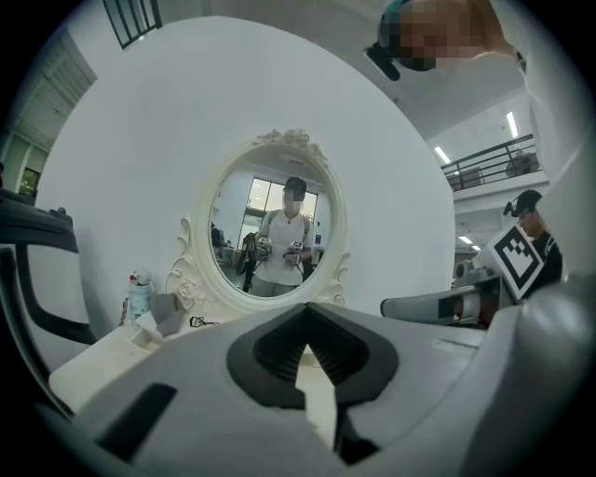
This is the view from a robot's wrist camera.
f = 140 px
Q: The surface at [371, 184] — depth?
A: 60.4 cm
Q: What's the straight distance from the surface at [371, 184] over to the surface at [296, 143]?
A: 38.5 cm
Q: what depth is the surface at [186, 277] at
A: 37.9 cm
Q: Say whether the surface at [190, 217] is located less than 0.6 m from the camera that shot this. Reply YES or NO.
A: YES
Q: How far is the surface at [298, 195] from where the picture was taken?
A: 53.5 cm
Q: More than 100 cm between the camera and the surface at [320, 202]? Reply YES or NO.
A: NO
